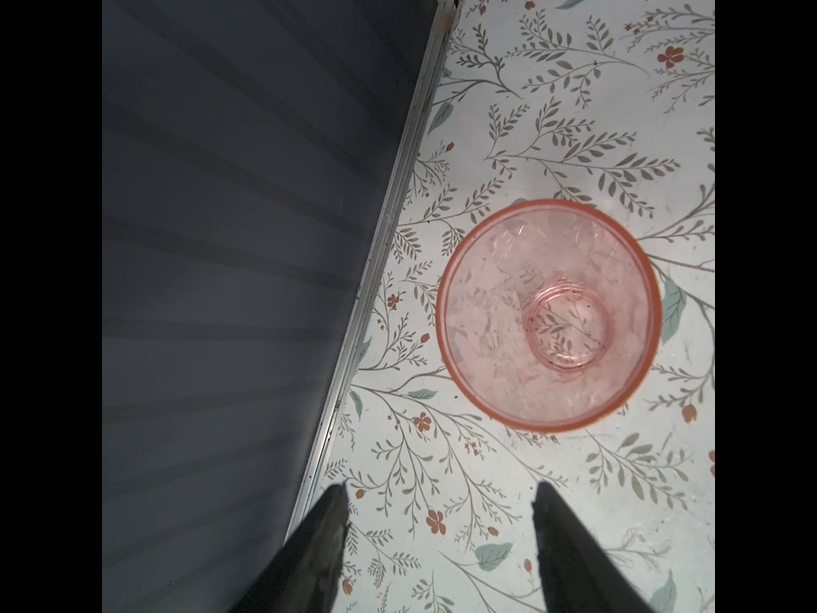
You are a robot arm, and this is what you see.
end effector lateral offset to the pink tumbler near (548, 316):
Right by 0.09 m
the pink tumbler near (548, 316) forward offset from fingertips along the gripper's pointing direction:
0.17 m
